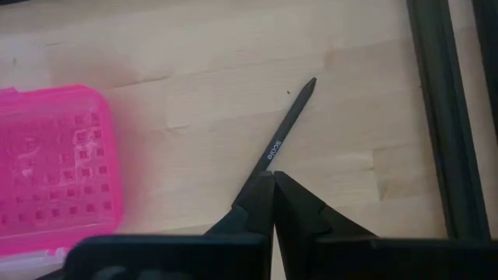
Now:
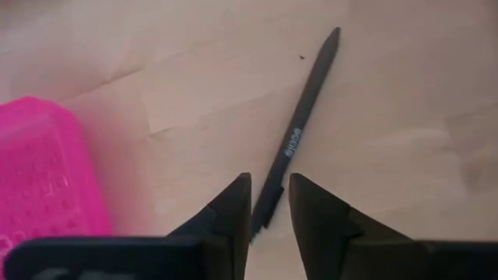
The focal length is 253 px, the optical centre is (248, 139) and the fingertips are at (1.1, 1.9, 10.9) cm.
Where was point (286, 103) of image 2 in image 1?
[273, 122]
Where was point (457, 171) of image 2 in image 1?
[375, 185]
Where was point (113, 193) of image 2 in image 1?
[128, 169]
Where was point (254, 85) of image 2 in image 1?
[252, 105]
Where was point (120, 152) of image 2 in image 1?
[139, 138]
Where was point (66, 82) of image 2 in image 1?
[102, 77]
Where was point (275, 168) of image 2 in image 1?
[258, 166]
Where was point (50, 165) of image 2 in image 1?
[87, 140]
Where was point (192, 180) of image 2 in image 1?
[195, 168]
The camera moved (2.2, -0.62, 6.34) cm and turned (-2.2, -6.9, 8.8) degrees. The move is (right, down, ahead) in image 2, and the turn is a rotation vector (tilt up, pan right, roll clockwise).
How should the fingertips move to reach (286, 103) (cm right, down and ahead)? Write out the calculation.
In image 1: (273, 122)
Lens distortion: small, but there's too little parallax to triangulate reliably
Estimated depth: about 16.3 cm
Right of the camera = (x - centre x) * depth / focal length = (286 - 248) * 16.3 / 253 = 2.4 cm
Down from the camera = (y - centre y) * depth / focal length = (103 - 139) * 16.3 / 253 = -2.3 cm
Offset = (right, down, depth) - fingertips = (2.4, -2.3, 16.3) - (1.1, 1.9, 10.9) = (1.3, -4.2, 5.4) cm
Between the fingers? no
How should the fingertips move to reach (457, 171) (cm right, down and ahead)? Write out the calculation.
In image 1: (375, 185)
Lens distortion: small
Corrected for the turn = (375, 185) rotated by (2.2, 6.9, -8.8) degrees = (420, 154)
Disparity in x = 420 - 457 = -37 px
Pixels from centre = 420 - 248 = 172 px
Depth = (focal length * move right - pixels from centre * move ahead) / disparity = (253 * 2.2 - 172 * 6.34) / (-37) = (556.6 - 1090.48) / (-37) = -533.88 / (-37) = 14.4 cm
Right of the camera = (x - centre x) * depth / focal length = (457 - 248) * 14.4 / 253 = 11.9 cm
Down from the camera = (y - centre y) * depth / focal length = (171 - 139) * 14.4 / 253 = 1.8 cm
Offset = (right, down, depth) - fingertips = (11.9, 1.8, 14.4) - (1.1, 1.9, 10.9) = (10.8, -0.1, 3.5) cm
Between the fingers? no
